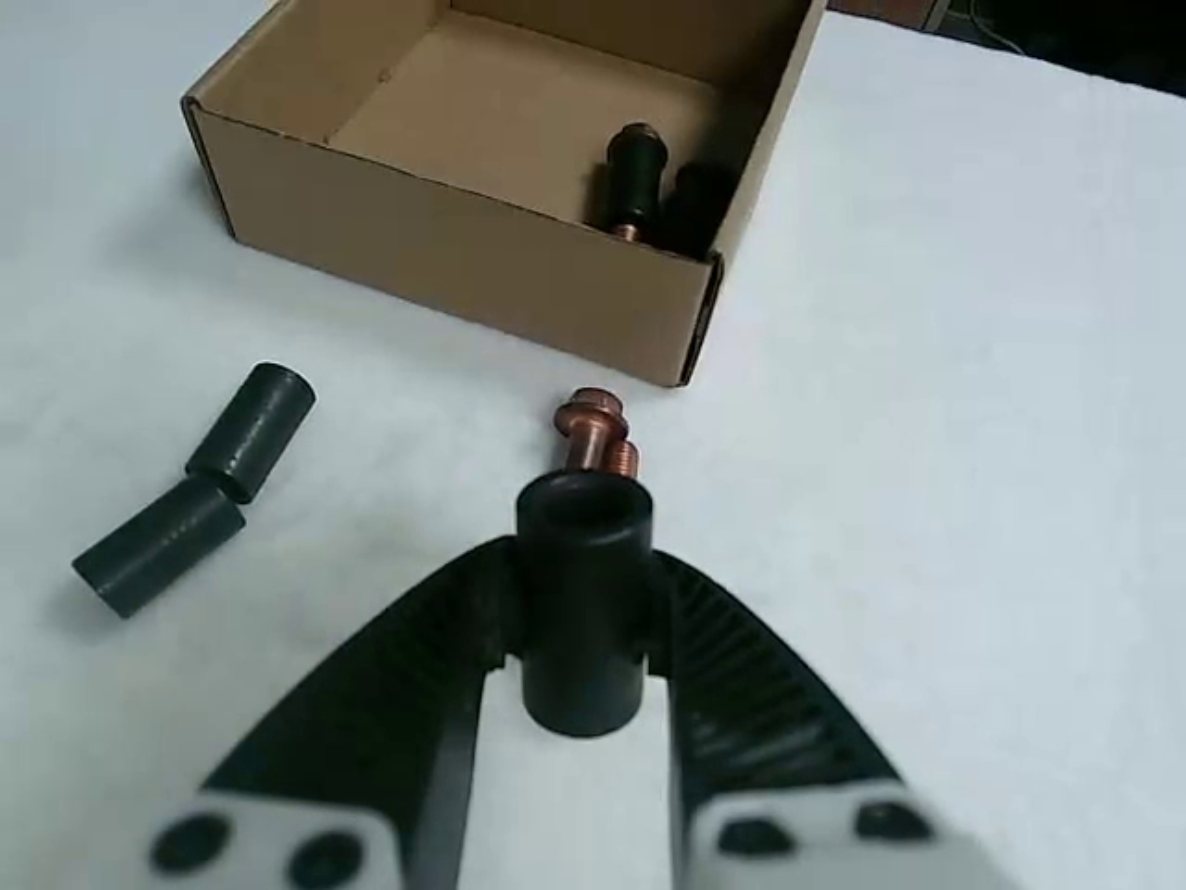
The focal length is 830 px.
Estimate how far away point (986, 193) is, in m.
0.320
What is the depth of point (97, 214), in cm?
26.7
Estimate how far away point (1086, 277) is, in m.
0.299
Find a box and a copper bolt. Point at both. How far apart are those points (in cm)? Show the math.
Box: at (401, 147), depth ≈ 29.6 cm
Copper bolt: at (590, 418), depth ≈ 22.9 cm
Gap across the image ≈ 11.9 cm
Depth gap = 29.6 - 22.9 = 6.7 cm
Total distance = √(gap across the image² + depth gap²) = √(11.9² + 6.7²) = 13.7 cm
